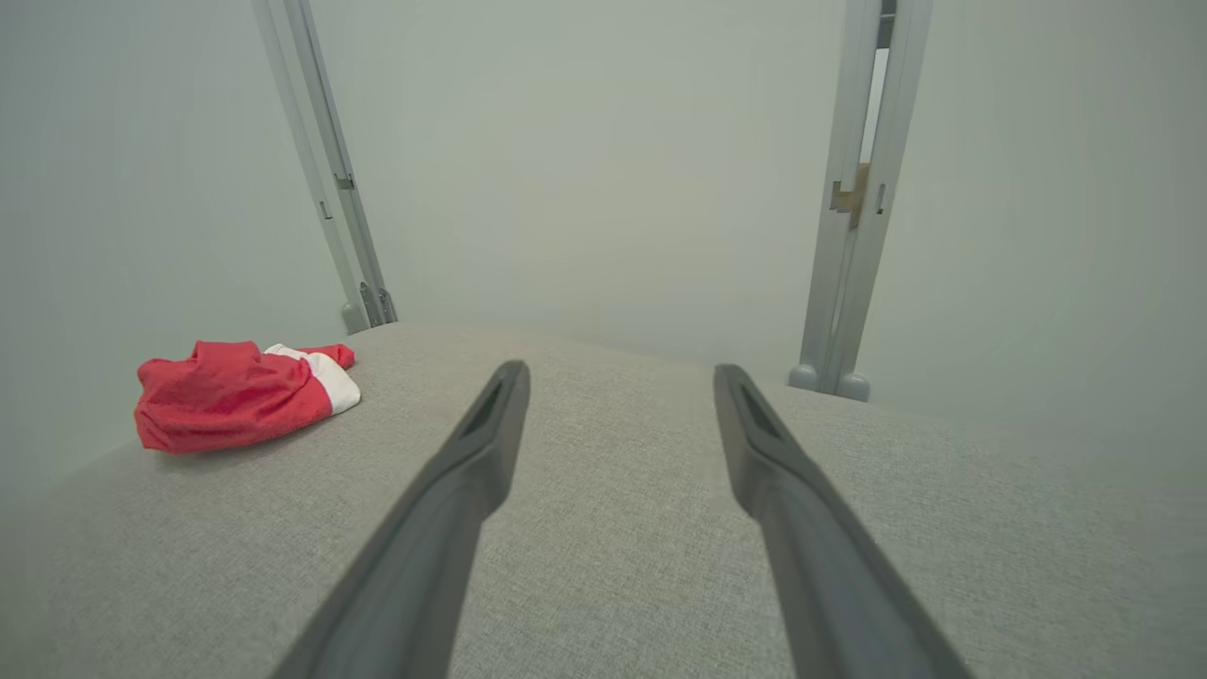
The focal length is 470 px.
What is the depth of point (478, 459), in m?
0.081
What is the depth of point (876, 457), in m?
0.321
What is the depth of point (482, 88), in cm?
77.1
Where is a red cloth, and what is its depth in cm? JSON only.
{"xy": [228, 399], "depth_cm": 35.4}
